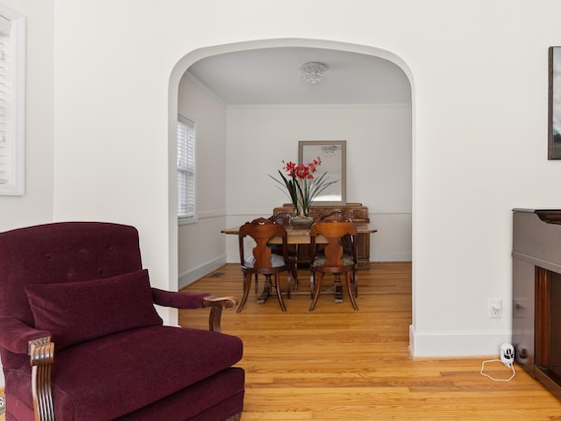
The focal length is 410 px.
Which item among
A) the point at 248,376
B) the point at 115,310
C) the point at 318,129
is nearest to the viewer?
the point at 115,310

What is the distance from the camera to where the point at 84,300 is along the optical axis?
6.02 ft

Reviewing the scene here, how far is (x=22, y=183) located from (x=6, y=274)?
917 mm

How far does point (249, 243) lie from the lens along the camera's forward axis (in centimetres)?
697

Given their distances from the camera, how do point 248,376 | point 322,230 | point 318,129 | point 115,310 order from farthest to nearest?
1. point 318,129
2. point 322,230
3. point 248,376
4. point 115,310

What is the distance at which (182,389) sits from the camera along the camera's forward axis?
169 cm

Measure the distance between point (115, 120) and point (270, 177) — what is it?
4396 mm

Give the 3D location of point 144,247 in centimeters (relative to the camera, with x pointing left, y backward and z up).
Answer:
(91, -276, -25)

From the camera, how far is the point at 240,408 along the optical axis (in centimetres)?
190

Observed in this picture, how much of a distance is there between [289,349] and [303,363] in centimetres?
26

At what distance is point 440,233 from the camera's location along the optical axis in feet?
8.97

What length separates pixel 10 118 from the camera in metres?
2.47

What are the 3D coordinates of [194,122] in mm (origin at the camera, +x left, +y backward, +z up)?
(1163, -5562, 1191)

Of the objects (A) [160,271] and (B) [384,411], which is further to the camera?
(A) [160,271]

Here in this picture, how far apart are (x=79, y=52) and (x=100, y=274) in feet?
5.32

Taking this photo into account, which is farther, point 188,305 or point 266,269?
point 266,269

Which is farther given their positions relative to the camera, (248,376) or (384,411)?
(248,376)

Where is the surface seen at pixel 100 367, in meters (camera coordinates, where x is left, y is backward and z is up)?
(0.67, -1.54, -0.59)

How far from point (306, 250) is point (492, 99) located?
4082 millimetres

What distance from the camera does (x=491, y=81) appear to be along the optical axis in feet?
8.90

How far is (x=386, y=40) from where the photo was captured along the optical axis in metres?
2.73

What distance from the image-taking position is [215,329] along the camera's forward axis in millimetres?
2068

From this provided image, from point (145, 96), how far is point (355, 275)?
2800 mm
